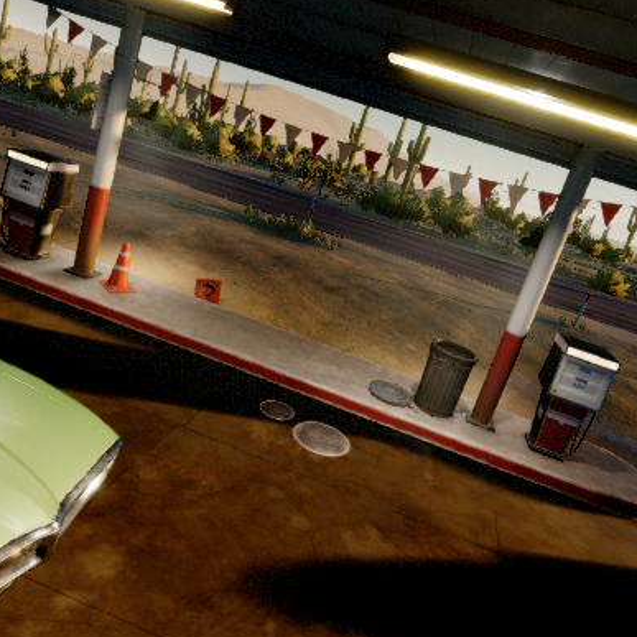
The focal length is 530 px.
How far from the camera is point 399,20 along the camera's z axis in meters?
4.23

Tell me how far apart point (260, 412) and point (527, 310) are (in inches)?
142

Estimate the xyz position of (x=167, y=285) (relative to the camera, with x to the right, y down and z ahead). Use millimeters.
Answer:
(-2620, -611, 9387)

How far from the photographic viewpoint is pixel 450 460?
21.5 ft

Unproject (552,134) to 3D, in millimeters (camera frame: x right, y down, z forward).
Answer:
(2865, -2262, 6108)

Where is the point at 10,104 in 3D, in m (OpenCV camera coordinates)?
(-16.17, -11.40, 28.13)

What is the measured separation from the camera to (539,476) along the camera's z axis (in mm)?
6604

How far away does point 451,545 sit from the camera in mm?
5076

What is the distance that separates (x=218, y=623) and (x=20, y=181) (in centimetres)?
674

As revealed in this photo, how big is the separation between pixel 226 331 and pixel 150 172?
13.6 m

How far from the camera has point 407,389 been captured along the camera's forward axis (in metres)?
7.72

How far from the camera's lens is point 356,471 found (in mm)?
5768

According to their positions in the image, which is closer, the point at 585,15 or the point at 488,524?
the point at 585,15

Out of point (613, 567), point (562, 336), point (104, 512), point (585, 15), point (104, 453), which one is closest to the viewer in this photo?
point (585, 15)

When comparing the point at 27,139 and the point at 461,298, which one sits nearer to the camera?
the point at 461,298

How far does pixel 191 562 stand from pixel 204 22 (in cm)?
631

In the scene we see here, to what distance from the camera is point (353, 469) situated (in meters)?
5.78

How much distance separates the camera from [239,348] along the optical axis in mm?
7371

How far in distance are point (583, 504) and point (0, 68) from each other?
50.2 metres

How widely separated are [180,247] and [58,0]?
5.06 m

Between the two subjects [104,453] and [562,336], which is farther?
[562,336]

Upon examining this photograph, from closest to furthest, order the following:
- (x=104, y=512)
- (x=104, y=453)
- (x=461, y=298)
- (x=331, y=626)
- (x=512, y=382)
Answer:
(x=104, y=453)
(x=331, y=626)
(x=104, y=512)
(x=512, y=382)
(x=461, y=298)

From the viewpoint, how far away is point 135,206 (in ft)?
45.5
